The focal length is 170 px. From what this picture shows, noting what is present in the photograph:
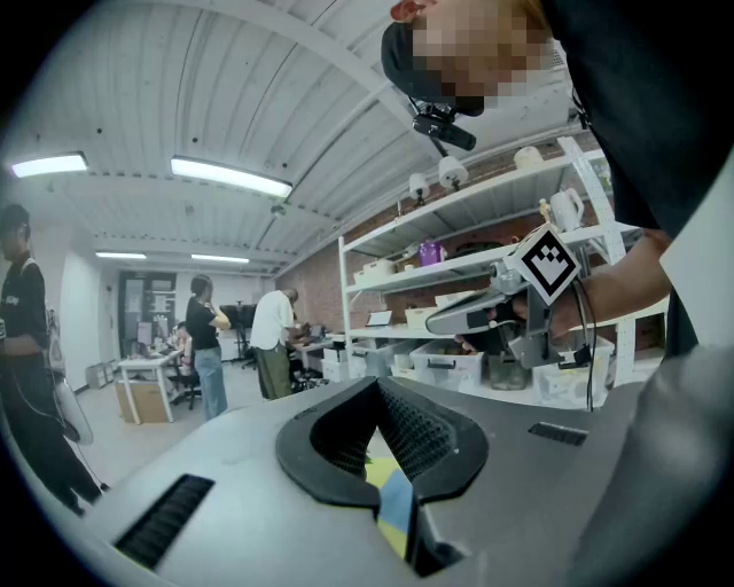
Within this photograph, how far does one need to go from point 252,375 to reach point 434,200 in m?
4.487

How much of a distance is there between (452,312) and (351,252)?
2.609 meters

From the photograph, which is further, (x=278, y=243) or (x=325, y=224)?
(x=278, y=243)

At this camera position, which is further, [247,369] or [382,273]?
[247,369]

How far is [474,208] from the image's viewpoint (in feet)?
3.590

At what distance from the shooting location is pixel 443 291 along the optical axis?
5.538ft

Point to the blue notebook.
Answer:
[398,506]

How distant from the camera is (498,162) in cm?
124.5

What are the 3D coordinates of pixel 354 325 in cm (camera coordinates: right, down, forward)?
(-26.6, 49.3, 258.8)

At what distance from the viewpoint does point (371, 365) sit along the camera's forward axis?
1.357 meters

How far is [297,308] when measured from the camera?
152.55 inches

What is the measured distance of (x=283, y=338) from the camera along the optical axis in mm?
1764

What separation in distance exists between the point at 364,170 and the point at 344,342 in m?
2.167

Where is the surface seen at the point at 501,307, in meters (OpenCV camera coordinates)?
(0.160, 0.019, 0.187)

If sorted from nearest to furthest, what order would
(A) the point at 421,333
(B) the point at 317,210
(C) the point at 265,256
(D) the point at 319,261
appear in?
(A) the point at 421,333, (B) the point at 317,210, (D) the point at 319,261, (C) the point at 265,256

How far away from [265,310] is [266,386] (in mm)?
889

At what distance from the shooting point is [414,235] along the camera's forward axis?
155.8 cm

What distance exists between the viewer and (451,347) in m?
1.351
